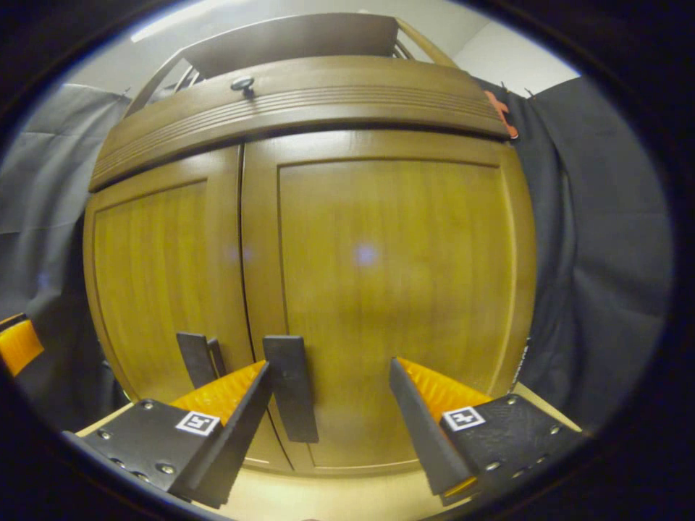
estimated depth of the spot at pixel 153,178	0.19 meters.
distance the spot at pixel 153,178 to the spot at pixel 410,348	0.37 meters.
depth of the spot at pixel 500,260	0.21 meters.
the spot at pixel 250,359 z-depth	0.21 meters.
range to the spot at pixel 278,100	0.21 meters.
